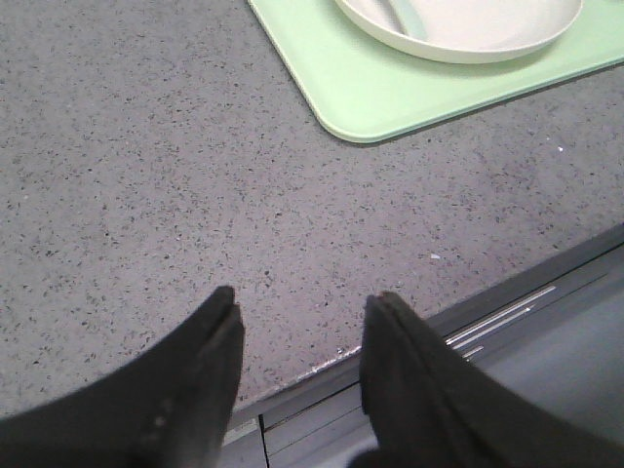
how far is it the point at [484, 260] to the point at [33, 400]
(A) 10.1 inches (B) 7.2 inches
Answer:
A
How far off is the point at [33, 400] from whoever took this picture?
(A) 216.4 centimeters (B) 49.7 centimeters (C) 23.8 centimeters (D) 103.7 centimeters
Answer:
C
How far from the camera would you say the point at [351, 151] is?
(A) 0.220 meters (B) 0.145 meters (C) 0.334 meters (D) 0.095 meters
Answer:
C
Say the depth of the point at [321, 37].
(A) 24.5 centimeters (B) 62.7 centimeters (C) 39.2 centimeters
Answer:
C
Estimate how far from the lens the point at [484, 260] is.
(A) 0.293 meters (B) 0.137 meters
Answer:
A
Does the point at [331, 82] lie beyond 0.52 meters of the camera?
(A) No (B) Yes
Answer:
A
